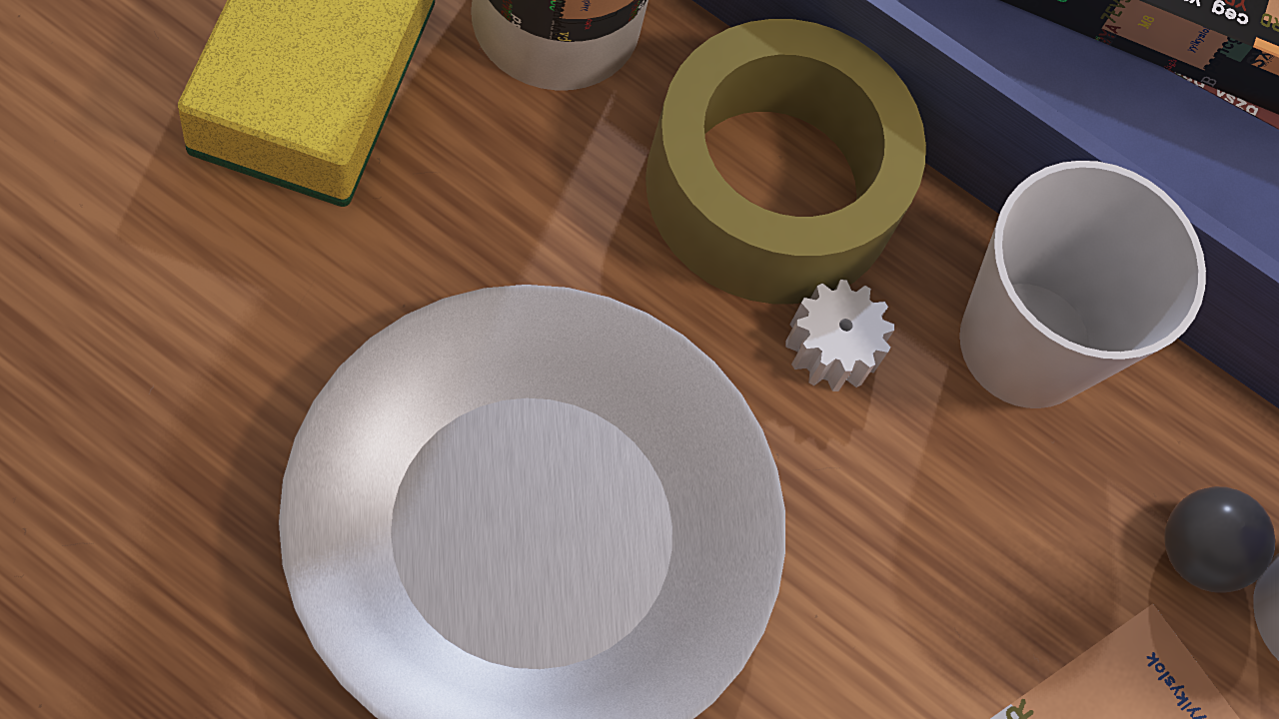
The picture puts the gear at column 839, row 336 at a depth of 75cm.
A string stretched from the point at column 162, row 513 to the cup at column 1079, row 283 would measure 39cm.
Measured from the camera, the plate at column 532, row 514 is 73cm away.
